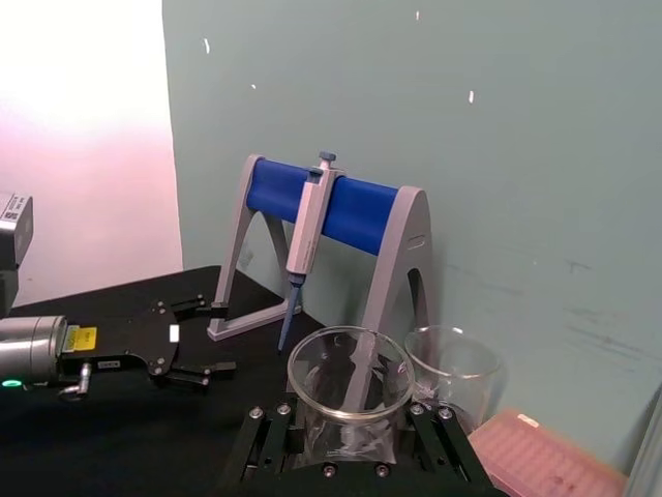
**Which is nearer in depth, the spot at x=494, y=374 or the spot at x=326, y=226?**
the spot at x=494, y=374

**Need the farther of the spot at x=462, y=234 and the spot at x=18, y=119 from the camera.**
the spot at x=18, y=119

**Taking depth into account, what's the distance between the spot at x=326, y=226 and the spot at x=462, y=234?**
152 mm

